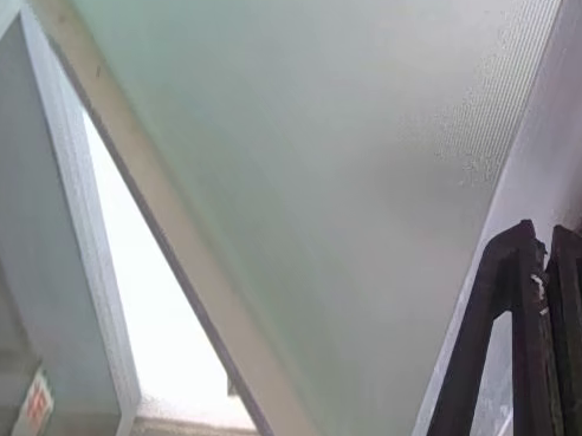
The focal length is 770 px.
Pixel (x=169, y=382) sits 127.1 cm from the camera.
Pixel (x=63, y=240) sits 89.8 cm from the camera.
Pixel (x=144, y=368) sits 123.8 cm from the camera.
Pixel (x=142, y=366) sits 122.8 cm from the camera.
